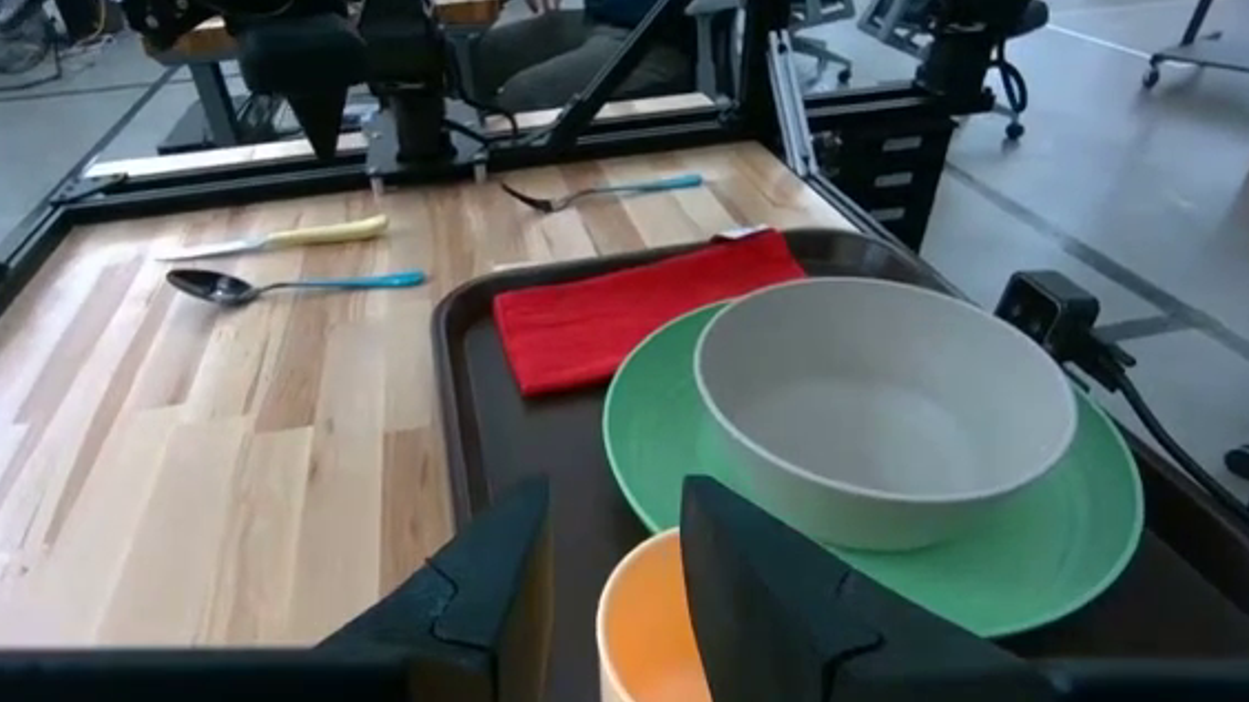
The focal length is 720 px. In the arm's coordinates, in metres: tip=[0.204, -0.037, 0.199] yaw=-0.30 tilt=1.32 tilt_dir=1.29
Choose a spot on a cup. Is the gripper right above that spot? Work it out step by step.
Cup: at (656, 652)
Spot straight below the gripper: below the image
Error right in the image ≈ 0.015 m
Error up in the image ≈ 0.091 m
Image right, in the arm's axes = (cos(yaw), sin(yaw)) = (cos(-0.30), sin(-0.30)) = (0.955, -0.296)
Image up, in the arm's axes = (-sin(yaw), cos(yaw)) = (0.296, 0.955)
Move = error right × image right + error up × image up = 0.015 × (0.955, -0.296) + 0.091 × (0.296, 0.955) = (0.041, 0.082) m
Goal = tip + move = (0.204, -0.037) + (0.041, 0.082) = (0.245, 0.045) m
Distance to move = √(0.041² + 0.082²) = 0.092 m
Lined up (within 0.02 m)? 0.092 ≥ 0.02, so no
